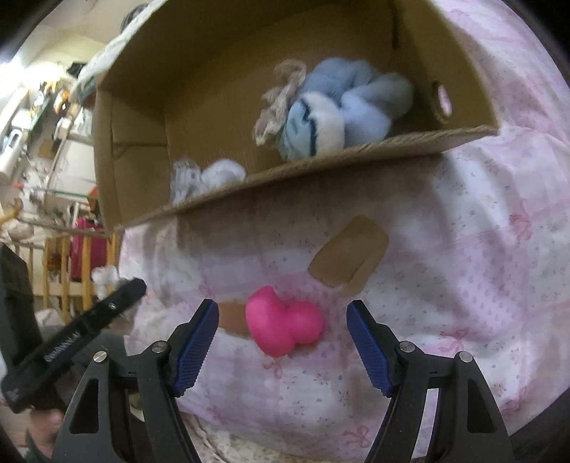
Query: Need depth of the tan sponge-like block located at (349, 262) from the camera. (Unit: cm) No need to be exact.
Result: ~13 cm.
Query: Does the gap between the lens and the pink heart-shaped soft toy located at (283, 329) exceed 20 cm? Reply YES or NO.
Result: NO.
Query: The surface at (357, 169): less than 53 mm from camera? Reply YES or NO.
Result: NO.
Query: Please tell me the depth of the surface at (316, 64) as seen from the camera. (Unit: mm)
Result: ~135 mm.
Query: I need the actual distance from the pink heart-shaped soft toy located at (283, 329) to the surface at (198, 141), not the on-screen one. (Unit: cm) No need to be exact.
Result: ~21 cm.
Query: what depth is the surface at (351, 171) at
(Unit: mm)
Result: ~133 mm.
